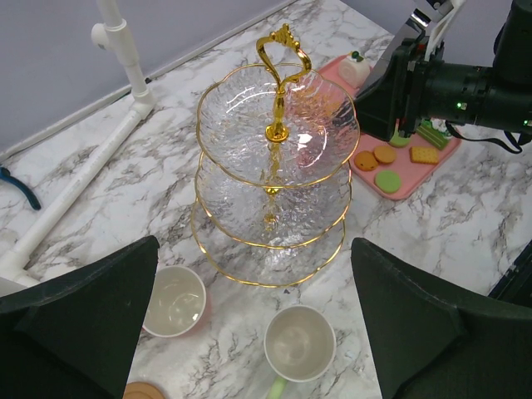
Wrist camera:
If you cut the picture in two and binned the half without the green cookie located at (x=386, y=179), which half, right or left, did you bin?
Answer:
left
Does the green cookie fall inside the right half of the frame?
Answer:
yes
